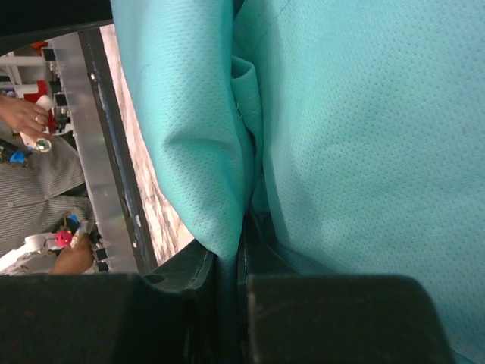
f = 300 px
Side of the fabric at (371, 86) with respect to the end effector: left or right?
That's right.
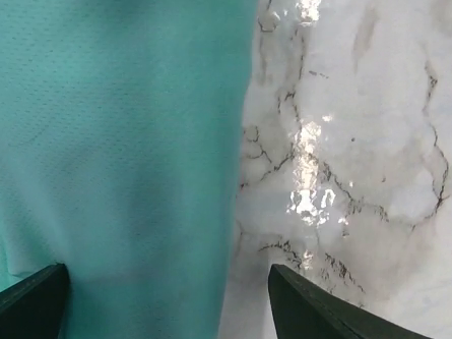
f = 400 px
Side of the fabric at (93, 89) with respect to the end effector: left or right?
That's left.
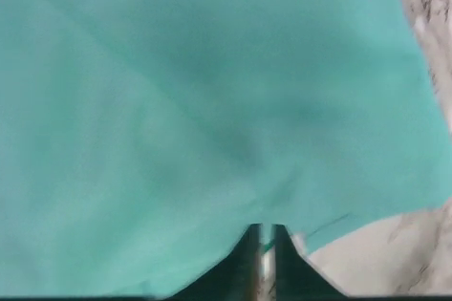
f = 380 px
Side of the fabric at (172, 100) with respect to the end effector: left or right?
That's left.
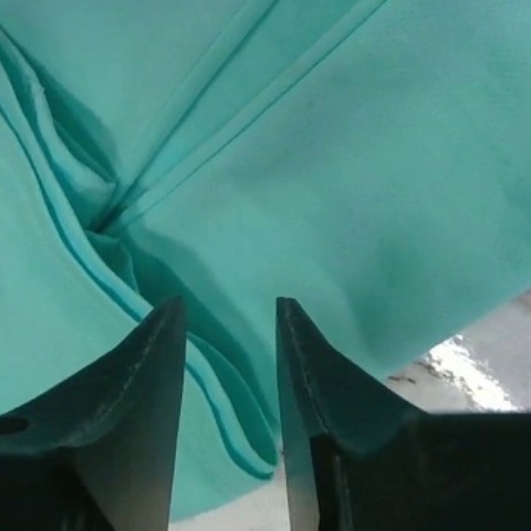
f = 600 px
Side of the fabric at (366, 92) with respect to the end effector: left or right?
That's right.
